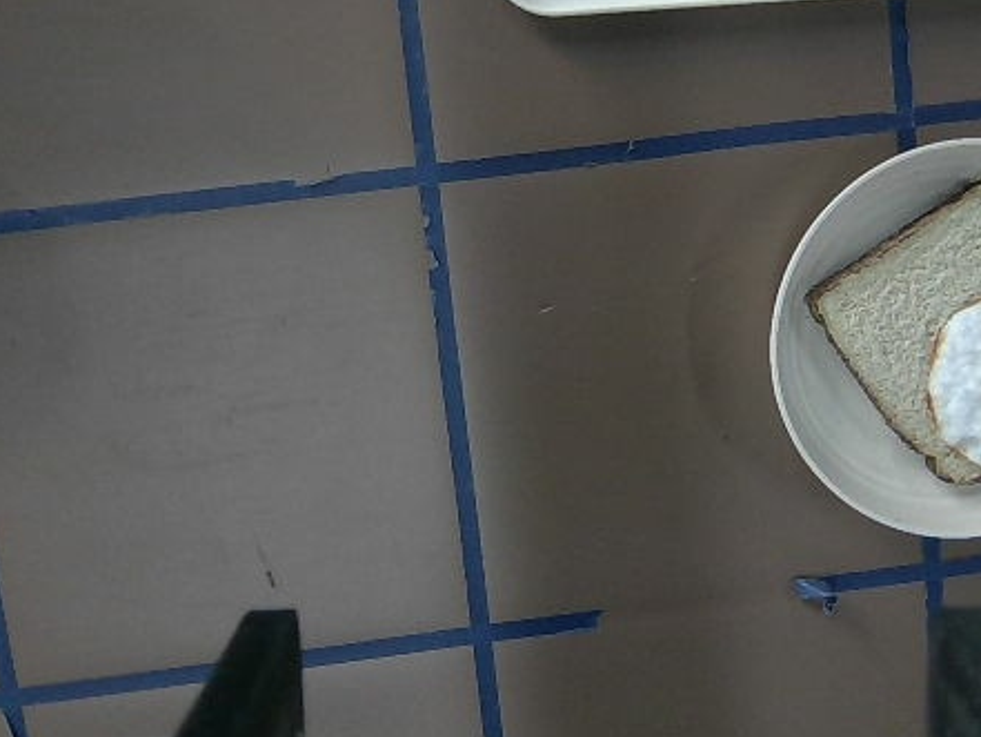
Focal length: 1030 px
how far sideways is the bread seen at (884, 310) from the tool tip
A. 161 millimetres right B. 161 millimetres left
A
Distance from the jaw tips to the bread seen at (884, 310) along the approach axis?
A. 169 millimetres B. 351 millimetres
B
